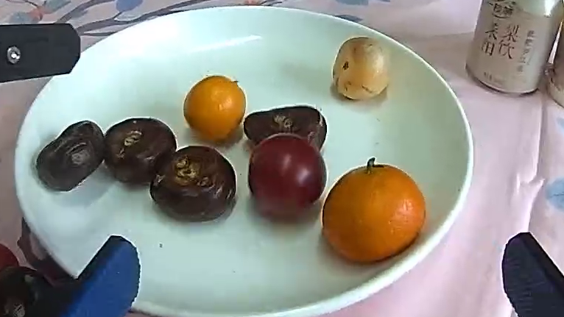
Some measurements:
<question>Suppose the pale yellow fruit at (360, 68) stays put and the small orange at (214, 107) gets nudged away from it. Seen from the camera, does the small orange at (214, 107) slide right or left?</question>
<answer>Left</answer>
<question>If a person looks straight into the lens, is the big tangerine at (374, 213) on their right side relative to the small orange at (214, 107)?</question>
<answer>No</answer>
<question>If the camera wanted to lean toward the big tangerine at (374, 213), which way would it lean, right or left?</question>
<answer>Right</answer>
